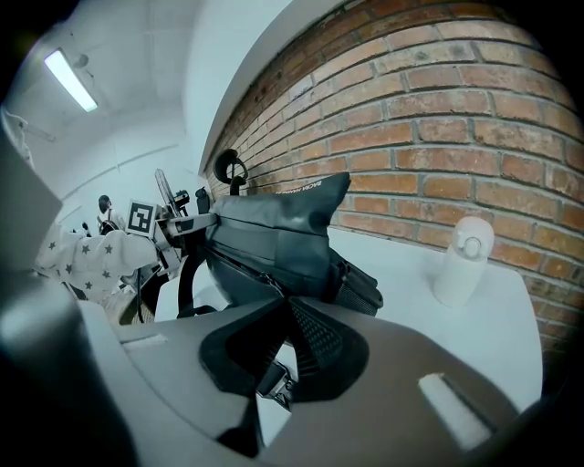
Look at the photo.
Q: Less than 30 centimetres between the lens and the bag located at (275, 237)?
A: yes
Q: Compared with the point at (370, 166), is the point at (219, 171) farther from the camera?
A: yes
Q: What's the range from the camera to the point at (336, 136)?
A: 33.9 centimetres
